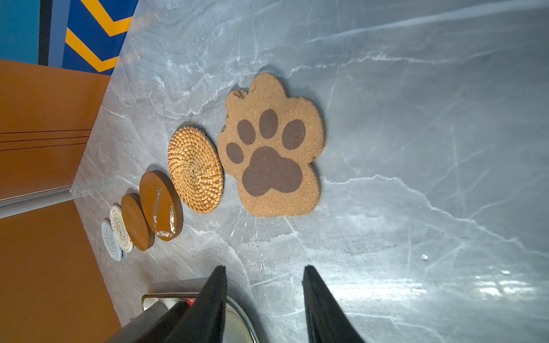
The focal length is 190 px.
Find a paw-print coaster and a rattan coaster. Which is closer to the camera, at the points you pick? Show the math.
Paw-print coaster: pixel (271, 139), depth ≈ 17.2 cm
Rattan coaster: pixel (193, 160), depth ≈ 24.4 cm
Comparison: 17.2 < 24.4
Closer: paw-print coaster
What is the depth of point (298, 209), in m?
0.17
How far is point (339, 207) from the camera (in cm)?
15.7
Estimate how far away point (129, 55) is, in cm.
29.3
